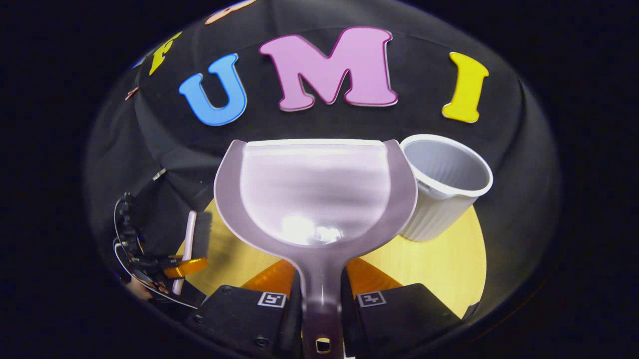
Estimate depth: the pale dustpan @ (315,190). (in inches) About 6.6 inches.
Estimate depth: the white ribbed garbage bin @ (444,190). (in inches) About 5.4 inches.
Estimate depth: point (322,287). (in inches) About 3.5 inches.
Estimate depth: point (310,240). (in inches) About 5.8 inches.
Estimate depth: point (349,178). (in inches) About 6.6 inches.
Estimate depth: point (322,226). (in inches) About 6.0 inches.
